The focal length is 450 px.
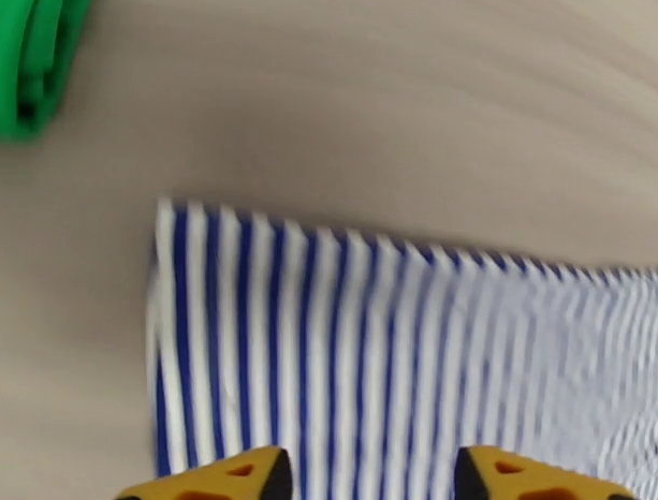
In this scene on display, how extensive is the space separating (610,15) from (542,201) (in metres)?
0.12

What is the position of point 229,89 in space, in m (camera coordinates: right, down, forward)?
(-0.032, -0.050, 0.132)

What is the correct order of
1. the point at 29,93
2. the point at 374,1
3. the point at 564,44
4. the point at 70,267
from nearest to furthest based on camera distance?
the point at 29,93 < the point at 70,267 < the point at 374,1 < the point at 564,44

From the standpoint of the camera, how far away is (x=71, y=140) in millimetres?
120

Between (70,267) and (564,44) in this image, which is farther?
(564,44)

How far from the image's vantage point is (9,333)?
114 mm

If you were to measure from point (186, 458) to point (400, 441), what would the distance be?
73mm

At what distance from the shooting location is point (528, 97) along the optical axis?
0.16m

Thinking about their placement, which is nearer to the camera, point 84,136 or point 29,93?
point 29,93

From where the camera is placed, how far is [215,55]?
5.16 inches

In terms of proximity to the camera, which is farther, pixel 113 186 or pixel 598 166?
pixel 598 166

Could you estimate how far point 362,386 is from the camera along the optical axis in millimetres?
141

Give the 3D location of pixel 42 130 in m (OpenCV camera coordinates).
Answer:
(-0.093, -0.038, 0.117)

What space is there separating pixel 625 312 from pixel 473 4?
0.492ft

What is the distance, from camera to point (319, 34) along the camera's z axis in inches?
5.48

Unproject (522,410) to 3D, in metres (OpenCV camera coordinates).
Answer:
(0.075, 0.063, 0.156)

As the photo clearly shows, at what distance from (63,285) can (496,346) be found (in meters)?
0.15

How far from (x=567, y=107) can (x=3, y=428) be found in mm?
250

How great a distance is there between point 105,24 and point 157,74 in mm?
30

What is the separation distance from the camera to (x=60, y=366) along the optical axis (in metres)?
0.12

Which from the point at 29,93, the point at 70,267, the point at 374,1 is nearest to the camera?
the point at 29,93

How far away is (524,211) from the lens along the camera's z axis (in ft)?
0.51

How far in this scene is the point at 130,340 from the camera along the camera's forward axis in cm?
12.4
